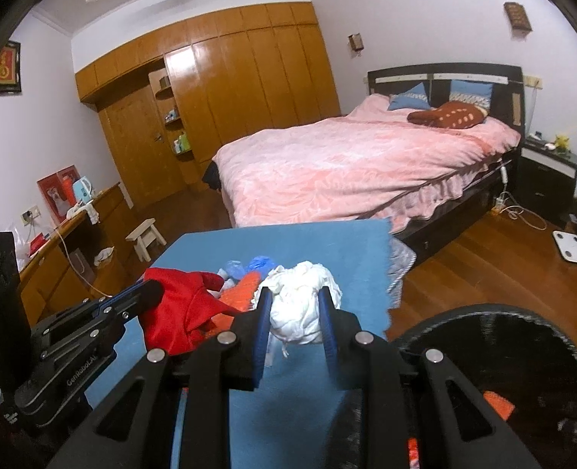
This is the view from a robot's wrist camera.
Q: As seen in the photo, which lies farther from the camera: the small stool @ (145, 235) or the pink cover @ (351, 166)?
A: Looks like the small stool.
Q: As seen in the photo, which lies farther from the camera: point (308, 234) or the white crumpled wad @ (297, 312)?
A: Looks like point (308, 234).
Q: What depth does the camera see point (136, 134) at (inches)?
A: That's 110.8 inches.
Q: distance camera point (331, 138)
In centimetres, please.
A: Roughly 127.4 centimetres from the viewpoint.
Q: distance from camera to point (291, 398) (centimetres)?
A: Approximately 22.3 centimetres.
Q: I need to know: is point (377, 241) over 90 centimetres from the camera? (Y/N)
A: N.
